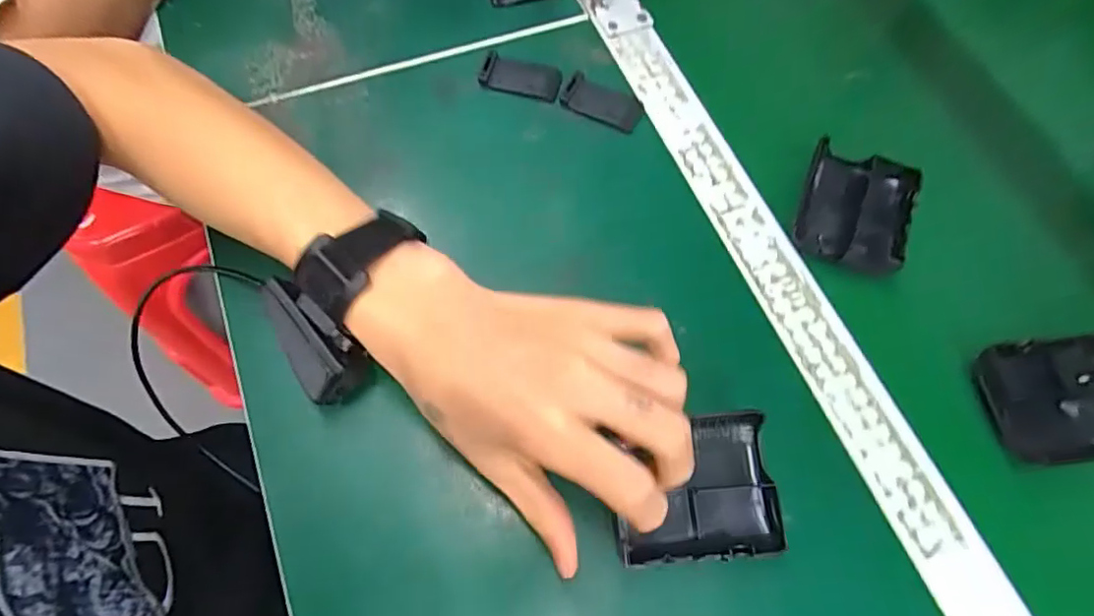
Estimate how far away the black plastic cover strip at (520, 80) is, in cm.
40.4
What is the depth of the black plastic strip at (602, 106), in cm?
39.7
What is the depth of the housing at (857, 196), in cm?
36.8
